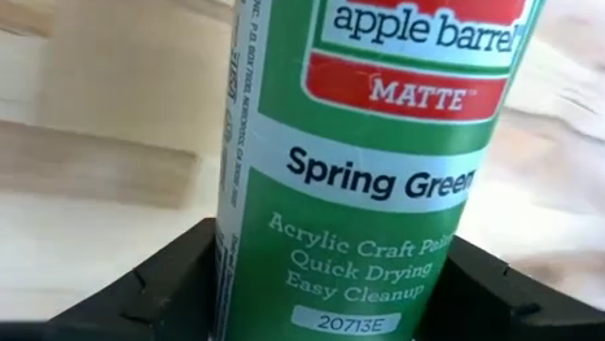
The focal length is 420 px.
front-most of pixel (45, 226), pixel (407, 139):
pixel (407, 139)
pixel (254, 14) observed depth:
6 centimeters
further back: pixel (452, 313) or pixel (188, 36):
pixel (188, 36)
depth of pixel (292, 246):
7 centimeters
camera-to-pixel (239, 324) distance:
8 centimeters
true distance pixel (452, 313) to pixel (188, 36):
11 centimeters
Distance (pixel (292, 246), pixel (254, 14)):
4 centimeters
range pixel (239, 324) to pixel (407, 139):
5 centimeters
